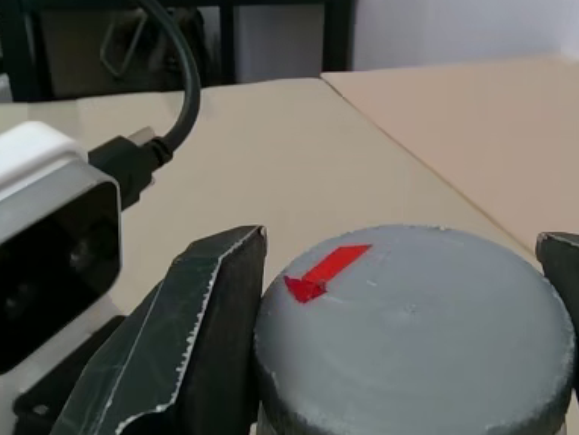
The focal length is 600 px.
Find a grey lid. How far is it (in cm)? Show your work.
Pixel: (419, 376)
Edges: (258, 360), (573, 360)
Size in pixels = 573 - 258 = 315 px
Actual size ≈ 4.2 cm
Distance from the camera = focal length * actual size / size in pixels = 600 * 4.2 / 315 = 8.0 cm
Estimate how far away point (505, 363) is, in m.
0.078
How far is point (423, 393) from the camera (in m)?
0.074
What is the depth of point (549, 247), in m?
0.100
